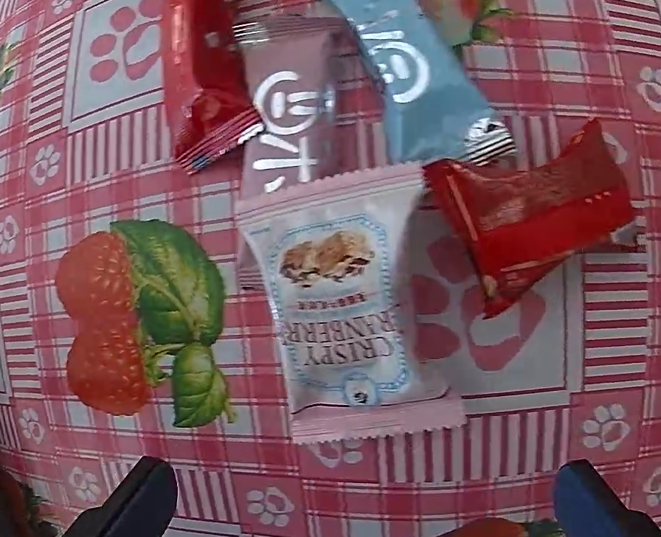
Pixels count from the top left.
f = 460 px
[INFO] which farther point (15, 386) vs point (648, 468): Point (15, 386).
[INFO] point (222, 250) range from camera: 6.2 inches.
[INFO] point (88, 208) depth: 6.6 inches.
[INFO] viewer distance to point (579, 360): 5.3 inches.
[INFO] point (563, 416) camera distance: 5.4 inches.
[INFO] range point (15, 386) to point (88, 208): 4.1 inches.
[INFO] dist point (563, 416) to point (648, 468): 1.9 inches.
